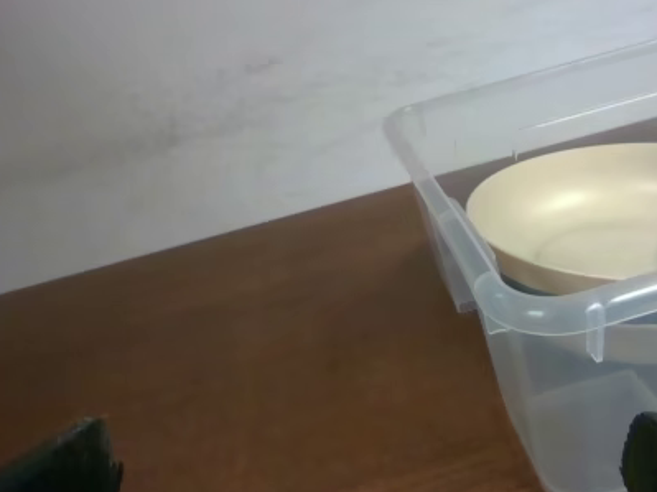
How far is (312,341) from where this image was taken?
1.355 feet

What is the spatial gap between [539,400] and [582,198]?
0.771ft

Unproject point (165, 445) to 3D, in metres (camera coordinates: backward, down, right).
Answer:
(-0.360, 0.132, -0.107)

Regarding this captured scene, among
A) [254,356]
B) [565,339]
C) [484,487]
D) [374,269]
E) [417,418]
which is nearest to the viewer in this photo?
[565,339]

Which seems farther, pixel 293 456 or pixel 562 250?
pixel 562 250

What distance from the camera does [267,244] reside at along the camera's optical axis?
1.922 feet

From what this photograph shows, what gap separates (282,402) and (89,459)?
283 mm

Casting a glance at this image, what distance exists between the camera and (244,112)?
588 mm

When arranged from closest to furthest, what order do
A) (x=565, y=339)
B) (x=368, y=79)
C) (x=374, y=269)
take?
(x=565, y=339) → (x=374, y=269) → (x=368, y=79)

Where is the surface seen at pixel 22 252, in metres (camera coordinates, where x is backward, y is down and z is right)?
(-0.657, 0.008, -0.357)

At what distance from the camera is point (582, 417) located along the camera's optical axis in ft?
0.689

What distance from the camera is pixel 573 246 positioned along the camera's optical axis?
14.54 inches

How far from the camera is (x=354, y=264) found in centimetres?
49.6

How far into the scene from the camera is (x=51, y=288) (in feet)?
2.096

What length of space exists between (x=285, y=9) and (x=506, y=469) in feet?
1.534

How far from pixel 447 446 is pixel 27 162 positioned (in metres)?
0.545

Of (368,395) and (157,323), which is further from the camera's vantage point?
(157,323)

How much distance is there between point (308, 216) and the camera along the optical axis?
0.618 metres

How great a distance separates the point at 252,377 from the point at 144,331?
152mm

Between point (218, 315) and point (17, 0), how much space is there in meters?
0.364

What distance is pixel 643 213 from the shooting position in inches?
14.79

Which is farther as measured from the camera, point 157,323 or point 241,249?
point 241,249

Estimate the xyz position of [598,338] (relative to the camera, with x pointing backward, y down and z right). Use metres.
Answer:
(-0.179, 0.032, 0.095)
